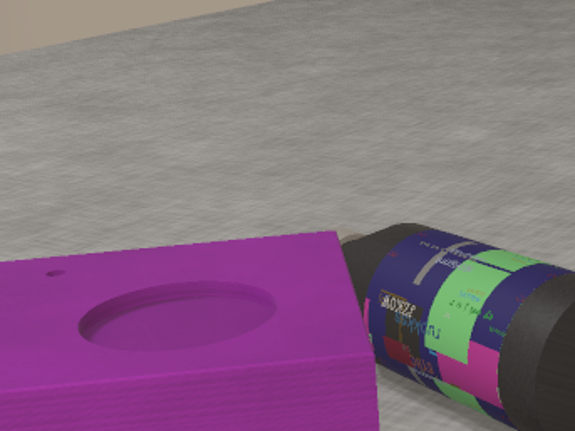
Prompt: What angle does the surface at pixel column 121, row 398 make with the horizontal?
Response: 90 deg

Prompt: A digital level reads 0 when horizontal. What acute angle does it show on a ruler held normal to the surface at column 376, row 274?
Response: 38 deg

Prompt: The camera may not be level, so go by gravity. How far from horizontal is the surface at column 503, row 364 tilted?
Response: 78 deg

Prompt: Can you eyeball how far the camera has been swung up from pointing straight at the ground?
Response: 75 deg

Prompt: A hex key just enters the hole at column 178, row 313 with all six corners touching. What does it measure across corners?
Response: 4 cm

